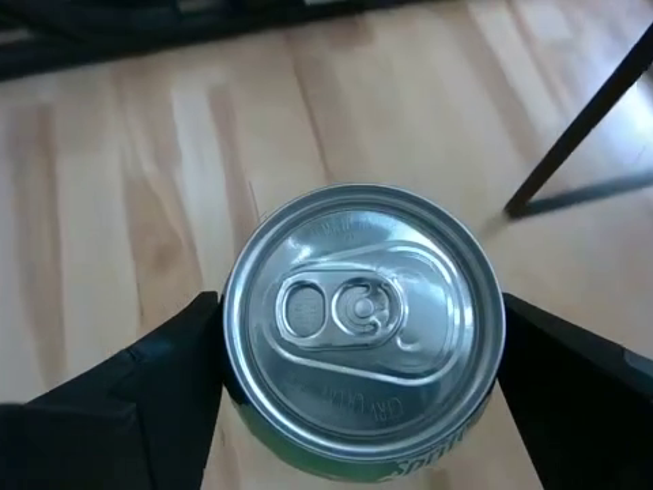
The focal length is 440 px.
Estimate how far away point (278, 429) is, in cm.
8.1
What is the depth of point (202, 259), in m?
0.288
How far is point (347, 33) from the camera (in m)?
0.370
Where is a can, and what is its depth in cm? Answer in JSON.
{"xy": [363, 308], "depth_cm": 8.9}
